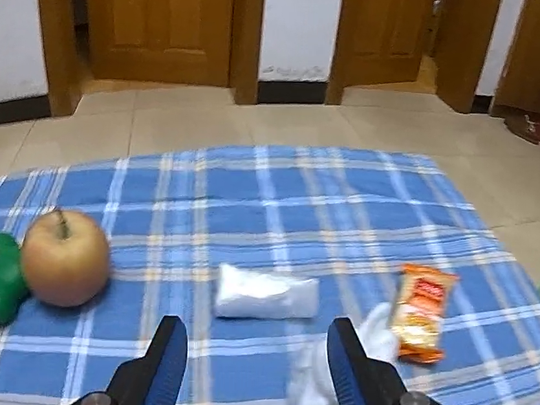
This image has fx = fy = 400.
Question: To remove the orange snack wrapper from the shot by discarding one half, left or right, which half goes?
A. right
B. left
Answer: A.

Question: Would pulling the orange snack wrapper toward the small white packet @ x=257, y=294 mean dragging it to the right in the image?
A. yes
B. no
Answer: B.

